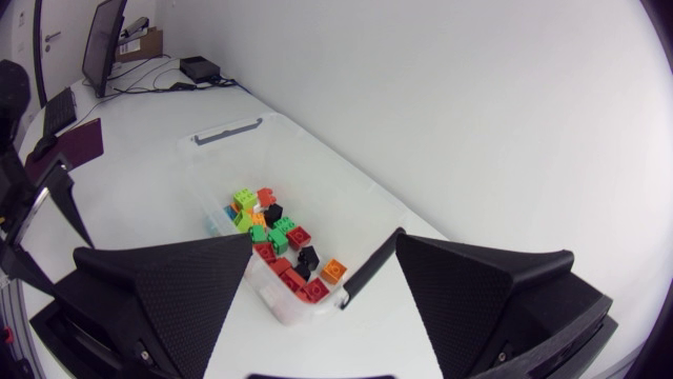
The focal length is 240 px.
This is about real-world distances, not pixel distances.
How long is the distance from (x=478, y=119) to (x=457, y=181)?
0.481 feet

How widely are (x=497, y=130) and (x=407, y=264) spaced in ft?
1.425

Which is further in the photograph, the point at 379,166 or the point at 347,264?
the point at 379,166

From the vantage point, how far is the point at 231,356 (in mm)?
238

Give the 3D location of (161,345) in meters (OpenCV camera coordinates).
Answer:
(-0.042, 0.043, 0.038)

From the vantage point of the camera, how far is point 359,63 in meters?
0.528

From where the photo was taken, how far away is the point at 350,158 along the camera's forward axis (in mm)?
655

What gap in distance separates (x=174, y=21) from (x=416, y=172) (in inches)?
73.10

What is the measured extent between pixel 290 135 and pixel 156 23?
96.12 inches

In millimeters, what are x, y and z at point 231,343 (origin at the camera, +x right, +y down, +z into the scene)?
(-131, 229, 253)

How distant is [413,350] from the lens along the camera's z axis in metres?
0.298

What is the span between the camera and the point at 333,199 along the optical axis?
35.0 centimetres

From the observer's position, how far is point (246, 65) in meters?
0.815

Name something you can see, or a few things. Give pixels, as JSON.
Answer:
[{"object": "clear open-topped container", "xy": [227, 133]}]

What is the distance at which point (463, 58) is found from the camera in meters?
0.369

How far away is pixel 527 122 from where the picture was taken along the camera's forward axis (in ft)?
1.070

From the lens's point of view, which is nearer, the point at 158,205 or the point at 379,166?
the point at 158,205

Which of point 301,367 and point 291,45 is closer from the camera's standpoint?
point 301,367
